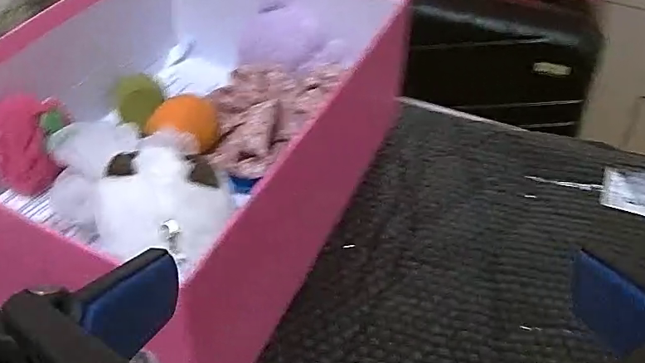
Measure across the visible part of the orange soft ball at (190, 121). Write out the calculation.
Physical span ~ 4.2 cm
Opposite edges: (155, 109), (218, 131)
Apparent span = sqrt((218 - 155)**2 + (131 - 109)**2) = 67 px
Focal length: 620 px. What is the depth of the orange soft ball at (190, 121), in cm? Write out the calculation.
Depth = focal length * physical span / apparent span = 620 * 4.2 / 67 = 38.9 cm
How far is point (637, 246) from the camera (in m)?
0.37
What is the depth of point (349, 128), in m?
0.34
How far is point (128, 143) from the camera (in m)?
0.32
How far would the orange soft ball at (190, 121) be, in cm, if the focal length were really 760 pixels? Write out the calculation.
Depth = focal length * physical span / apparent span = 760 * 4.2 / 67 = 47.6 cm
